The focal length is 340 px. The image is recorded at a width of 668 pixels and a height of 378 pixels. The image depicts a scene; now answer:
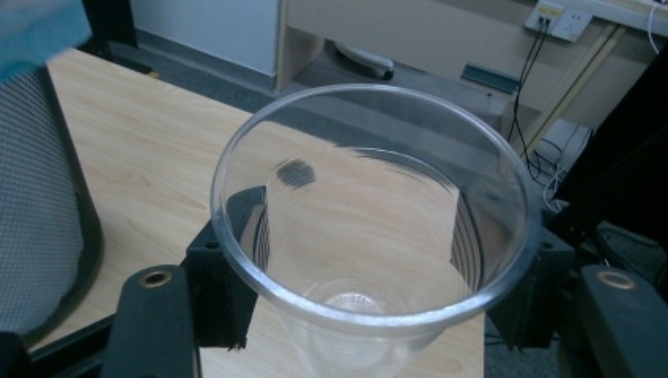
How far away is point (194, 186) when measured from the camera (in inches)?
15.52

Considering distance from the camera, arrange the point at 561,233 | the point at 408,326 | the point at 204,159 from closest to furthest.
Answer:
the point at 408,326 → the point at 204,159 → the point at 561,233

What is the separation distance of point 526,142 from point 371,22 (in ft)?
2.693

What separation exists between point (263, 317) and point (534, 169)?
167.2 cm

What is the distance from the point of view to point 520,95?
133.4cm

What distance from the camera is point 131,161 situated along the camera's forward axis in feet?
1.325

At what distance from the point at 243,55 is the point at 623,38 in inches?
58.91

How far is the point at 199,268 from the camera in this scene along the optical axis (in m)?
0.075

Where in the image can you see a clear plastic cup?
[371, 229]

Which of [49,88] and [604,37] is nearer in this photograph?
[49,88]

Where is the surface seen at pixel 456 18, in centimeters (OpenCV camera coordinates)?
(44.9, -62.4, 124.5)

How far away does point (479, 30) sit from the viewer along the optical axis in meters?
1.244

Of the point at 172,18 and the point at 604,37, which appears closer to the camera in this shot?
the point at 604,37

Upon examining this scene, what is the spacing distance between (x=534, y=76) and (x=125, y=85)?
4.380 feet

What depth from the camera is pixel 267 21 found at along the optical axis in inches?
59.19

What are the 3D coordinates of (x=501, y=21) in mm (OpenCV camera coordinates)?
(593, -590, 1197)

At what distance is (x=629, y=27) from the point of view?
107.7 centimetres

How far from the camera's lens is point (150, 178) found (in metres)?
0.391
